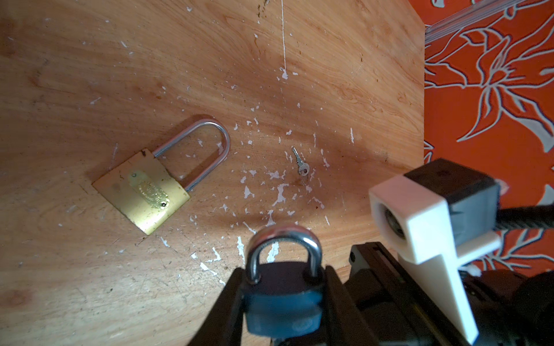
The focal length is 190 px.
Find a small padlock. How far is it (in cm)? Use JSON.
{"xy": [281, 287], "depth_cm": 8.0}
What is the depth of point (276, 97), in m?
0.267
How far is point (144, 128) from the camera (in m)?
0.177
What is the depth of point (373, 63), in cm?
42.5
